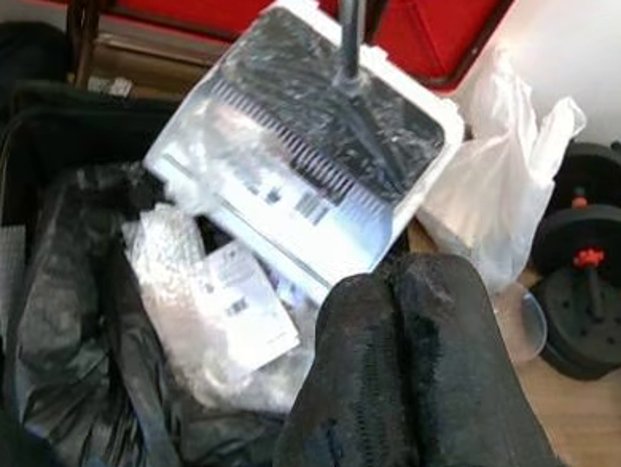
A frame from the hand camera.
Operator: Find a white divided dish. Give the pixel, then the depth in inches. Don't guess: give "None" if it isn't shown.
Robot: None
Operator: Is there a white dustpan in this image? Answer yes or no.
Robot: yes
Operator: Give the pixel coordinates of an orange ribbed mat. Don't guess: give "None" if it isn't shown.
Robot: None
